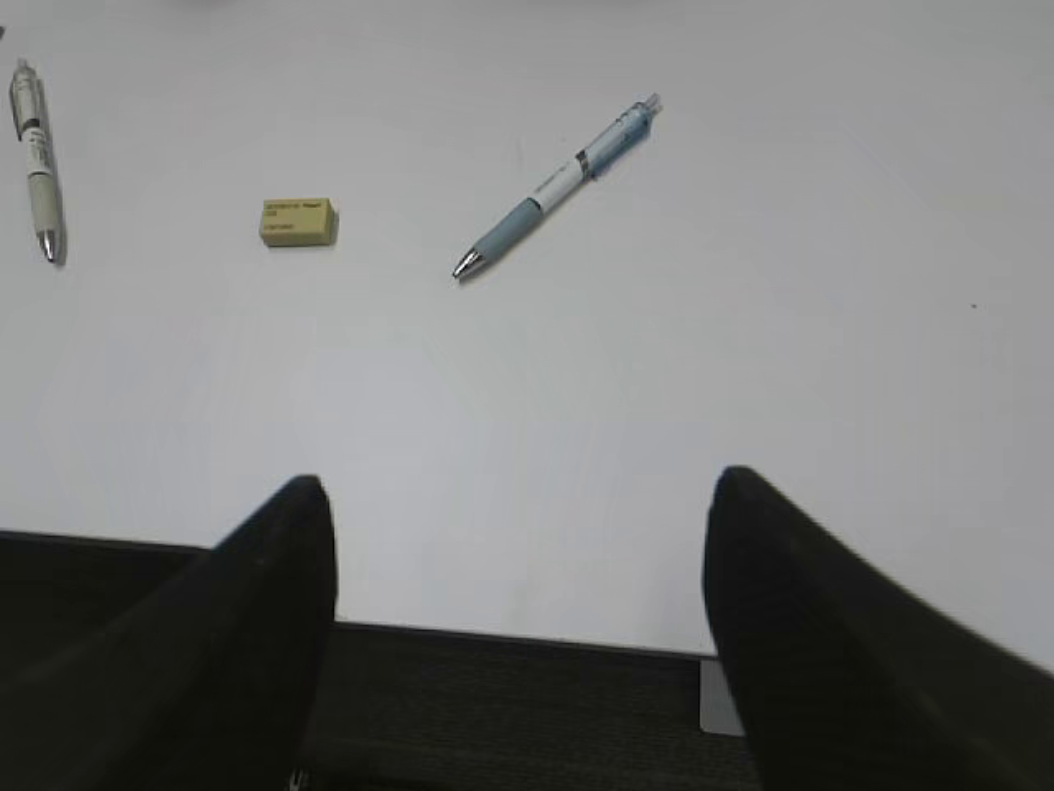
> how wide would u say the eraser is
0.9 in
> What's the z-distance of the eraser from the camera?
15.2 in
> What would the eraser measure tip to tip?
1.4 in
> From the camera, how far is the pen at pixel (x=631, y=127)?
15.9 in
